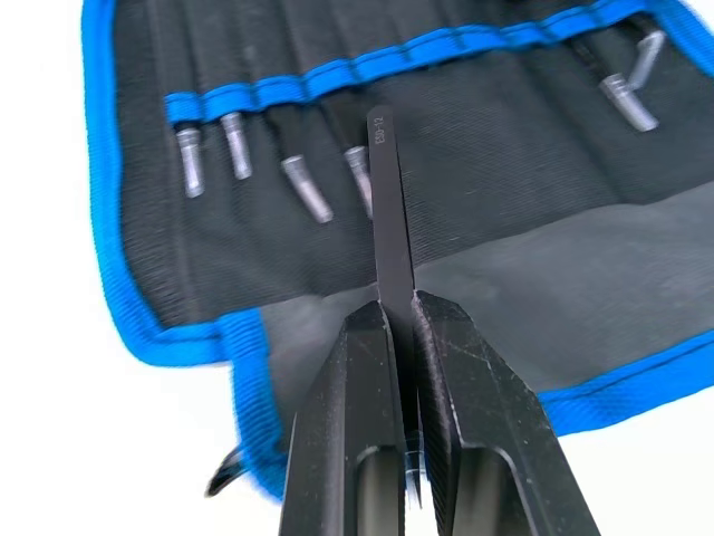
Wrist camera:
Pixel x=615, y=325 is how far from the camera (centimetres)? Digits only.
11.5
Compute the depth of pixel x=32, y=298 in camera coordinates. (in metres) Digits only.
0.121
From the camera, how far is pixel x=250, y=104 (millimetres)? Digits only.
147
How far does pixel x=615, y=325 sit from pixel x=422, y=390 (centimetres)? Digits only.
6.9
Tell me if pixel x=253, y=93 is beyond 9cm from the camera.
yes
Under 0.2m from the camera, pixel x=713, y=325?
yes
